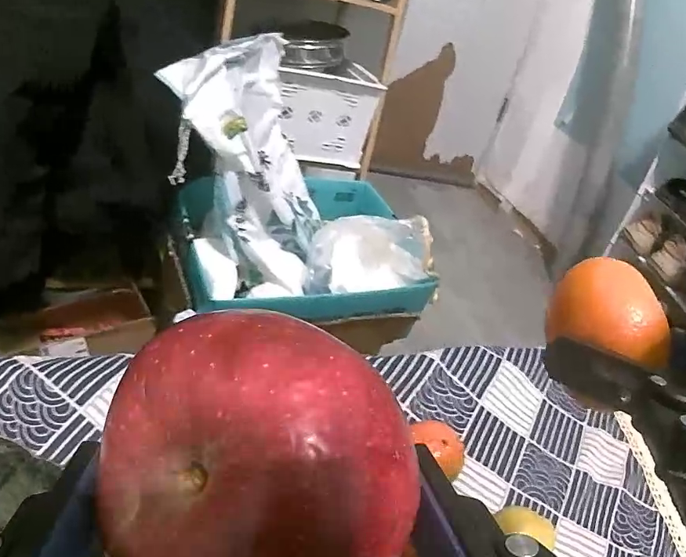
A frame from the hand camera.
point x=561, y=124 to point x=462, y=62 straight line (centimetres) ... 45
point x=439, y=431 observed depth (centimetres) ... 41
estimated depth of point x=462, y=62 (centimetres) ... 168
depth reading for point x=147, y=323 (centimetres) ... 74
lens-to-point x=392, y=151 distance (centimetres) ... 186
